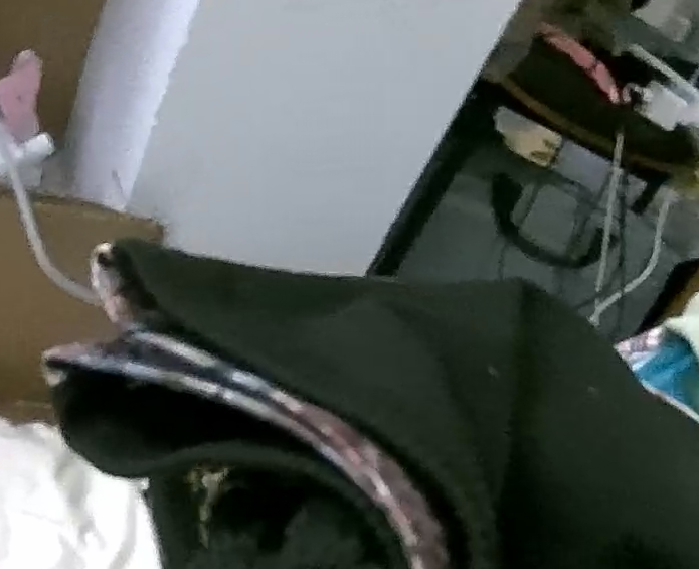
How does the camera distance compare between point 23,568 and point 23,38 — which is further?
point 23,38

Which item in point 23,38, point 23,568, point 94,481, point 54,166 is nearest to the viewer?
point 23,568

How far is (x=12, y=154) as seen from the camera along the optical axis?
0.54 metres

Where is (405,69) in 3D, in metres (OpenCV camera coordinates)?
(0.043, -0.168, 0.561)

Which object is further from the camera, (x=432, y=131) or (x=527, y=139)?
(x=527, y=139)

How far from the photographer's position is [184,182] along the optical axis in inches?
21.95

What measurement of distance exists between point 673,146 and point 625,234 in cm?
13.7

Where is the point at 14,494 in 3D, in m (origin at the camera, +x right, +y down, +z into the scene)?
(-0.263, 0.155, 0.523)

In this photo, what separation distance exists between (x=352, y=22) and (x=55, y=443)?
0.40 m

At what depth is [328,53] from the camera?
1.737 feet

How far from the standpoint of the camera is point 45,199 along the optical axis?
0.52 metres

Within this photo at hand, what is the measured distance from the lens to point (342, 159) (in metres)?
0.60

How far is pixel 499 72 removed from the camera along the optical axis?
661 millimetres

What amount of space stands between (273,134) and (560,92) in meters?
0.37

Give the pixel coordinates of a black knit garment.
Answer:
(539, 470)

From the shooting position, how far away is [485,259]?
903 millimetres

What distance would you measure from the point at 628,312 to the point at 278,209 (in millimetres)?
544

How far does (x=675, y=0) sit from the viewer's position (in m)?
2.77
